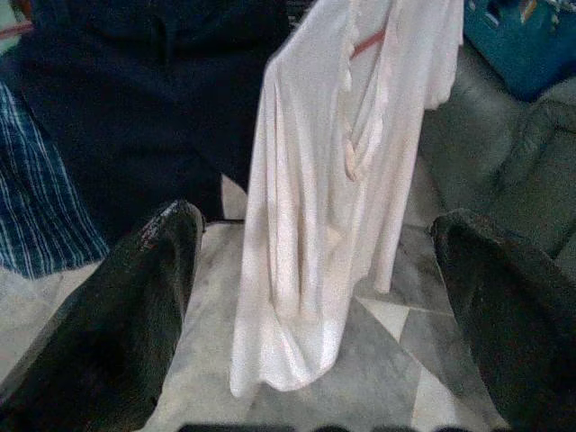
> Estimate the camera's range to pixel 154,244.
7.4 cm
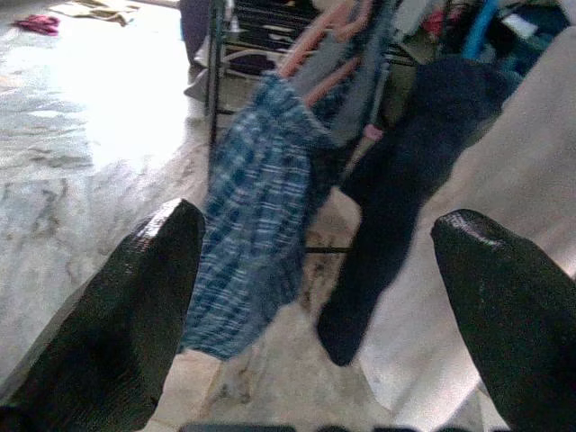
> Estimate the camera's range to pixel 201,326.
35.4 cm
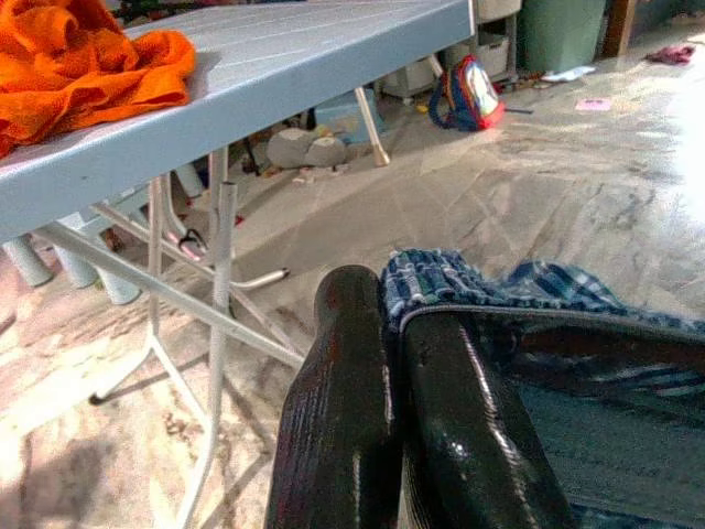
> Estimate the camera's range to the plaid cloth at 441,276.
8.5 cm
